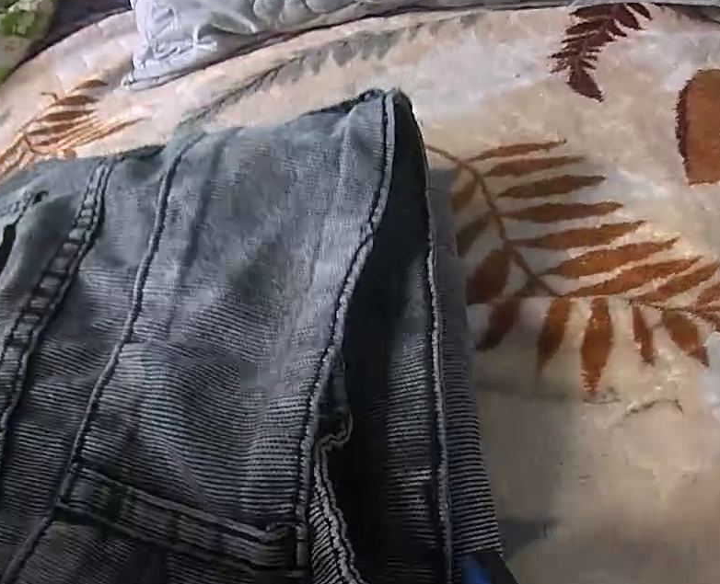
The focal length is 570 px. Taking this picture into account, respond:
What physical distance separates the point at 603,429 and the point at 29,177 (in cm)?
25.4

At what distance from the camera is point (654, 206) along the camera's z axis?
21.6 centimetres

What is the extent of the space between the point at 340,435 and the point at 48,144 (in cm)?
37.0

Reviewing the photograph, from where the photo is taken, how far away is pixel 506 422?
160mm

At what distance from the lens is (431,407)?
13.4cm

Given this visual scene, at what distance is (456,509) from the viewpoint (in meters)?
0.12

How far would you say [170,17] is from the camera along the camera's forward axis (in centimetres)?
38.1

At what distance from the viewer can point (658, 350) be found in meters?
0.16

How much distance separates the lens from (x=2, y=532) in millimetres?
111

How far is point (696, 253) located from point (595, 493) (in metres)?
0.11

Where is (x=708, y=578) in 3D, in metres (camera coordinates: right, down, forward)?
(0.095, 0.069, 0.114)

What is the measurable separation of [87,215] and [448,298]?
0.417 ft

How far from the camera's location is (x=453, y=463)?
128mm

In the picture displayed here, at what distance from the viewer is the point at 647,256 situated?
0.644ft

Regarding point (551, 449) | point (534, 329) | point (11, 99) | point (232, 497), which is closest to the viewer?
point (232, 497)

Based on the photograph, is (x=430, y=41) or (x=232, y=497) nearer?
(x=232, y=497)

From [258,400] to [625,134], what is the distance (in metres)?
0.23

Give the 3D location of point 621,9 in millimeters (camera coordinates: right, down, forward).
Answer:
(186, -210, 337)

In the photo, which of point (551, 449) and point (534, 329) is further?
point (534, 329)

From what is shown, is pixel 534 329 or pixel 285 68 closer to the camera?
pixel 534 329

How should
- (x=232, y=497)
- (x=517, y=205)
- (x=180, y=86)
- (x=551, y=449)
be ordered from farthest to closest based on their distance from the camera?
(x=180, y=86) → (x=517, y=205) → (x=551, y=449) → (x=232, y=497)

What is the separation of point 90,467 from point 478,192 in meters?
0.18

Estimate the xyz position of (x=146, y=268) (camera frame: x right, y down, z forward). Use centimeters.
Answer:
(-6.4, -0.9, 16.3)
